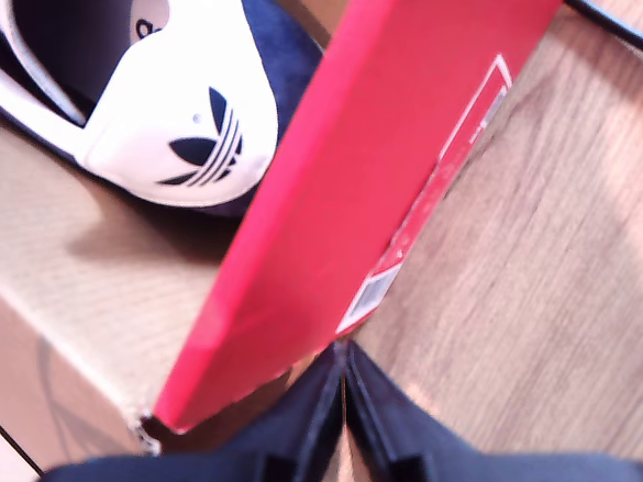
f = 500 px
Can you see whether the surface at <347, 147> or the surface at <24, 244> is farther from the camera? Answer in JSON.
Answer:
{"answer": "surface at <24, 244>"}
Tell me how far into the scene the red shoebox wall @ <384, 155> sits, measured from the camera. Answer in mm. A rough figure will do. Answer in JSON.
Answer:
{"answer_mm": 97}
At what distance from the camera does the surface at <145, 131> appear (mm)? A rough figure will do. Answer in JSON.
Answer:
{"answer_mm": 113}
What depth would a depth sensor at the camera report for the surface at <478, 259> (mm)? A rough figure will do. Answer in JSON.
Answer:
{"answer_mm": 171}
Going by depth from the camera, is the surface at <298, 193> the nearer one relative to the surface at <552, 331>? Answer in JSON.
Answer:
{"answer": true}
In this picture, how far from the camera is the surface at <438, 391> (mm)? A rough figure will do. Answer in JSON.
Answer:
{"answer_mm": 180}
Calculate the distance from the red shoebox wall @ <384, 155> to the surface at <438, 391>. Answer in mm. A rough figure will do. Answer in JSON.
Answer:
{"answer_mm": 114}
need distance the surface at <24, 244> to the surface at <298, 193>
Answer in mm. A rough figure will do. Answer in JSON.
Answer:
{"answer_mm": 76}
